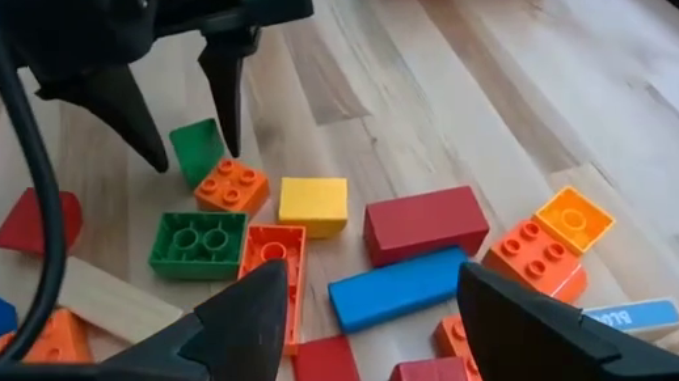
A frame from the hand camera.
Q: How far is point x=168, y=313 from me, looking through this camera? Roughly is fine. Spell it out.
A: Two hundred seven millimetres.
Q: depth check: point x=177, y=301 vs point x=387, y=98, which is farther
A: Point x=387, y=98.
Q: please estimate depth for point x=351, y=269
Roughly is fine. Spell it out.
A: Two hundred thirty-eight millimetres.
